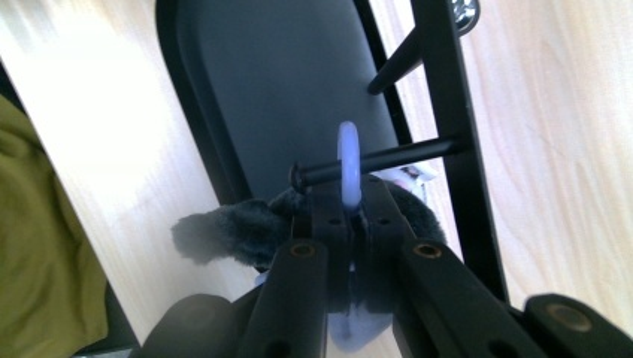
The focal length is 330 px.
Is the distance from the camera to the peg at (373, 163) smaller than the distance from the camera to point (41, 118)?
yes
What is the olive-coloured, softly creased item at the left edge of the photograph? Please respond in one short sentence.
It is a piece of fabric.
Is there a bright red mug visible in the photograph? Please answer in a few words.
No, there is not.
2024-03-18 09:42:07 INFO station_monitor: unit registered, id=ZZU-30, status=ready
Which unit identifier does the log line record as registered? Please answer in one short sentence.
The registered unit identifier is ZZU-30.
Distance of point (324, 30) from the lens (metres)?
0.250 m
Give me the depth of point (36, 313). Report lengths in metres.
0.364 m
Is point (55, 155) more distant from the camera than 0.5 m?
no
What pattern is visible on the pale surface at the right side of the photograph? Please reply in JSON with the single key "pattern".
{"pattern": "wood grain"}
